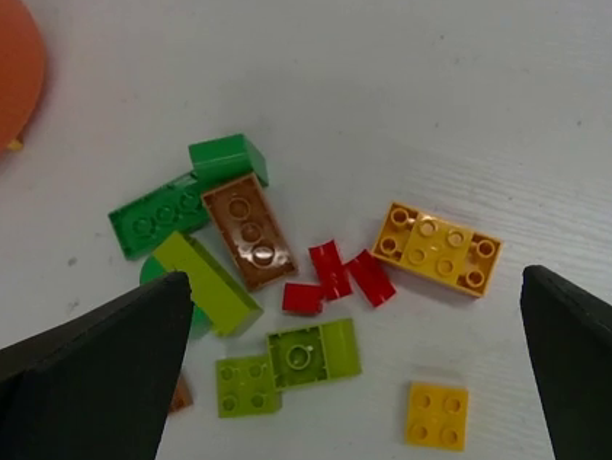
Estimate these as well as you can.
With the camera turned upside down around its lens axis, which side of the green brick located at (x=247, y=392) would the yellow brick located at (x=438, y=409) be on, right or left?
left
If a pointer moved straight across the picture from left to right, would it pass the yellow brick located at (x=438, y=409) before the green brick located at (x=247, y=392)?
no
